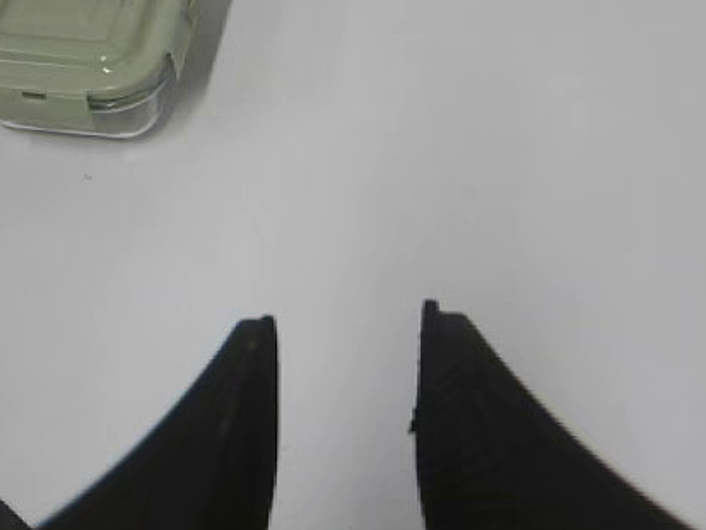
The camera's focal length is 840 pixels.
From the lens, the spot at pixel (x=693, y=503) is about 33.0 centimetres away.
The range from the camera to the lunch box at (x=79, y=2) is 37.3 centimetres.
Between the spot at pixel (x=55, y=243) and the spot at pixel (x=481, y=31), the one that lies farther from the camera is the spot at pixel (x=481, y=31).
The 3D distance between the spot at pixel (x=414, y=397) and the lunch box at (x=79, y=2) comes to 22.9 centimetres.
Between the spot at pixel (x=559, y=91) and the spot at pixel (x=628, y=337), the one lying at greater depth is the spot at pixel (x=559, y=91).
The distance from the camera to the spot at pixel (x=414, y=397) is 34.8 centimetres.
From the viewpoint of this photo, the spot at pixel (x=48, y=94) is 35.6 centimetres away.
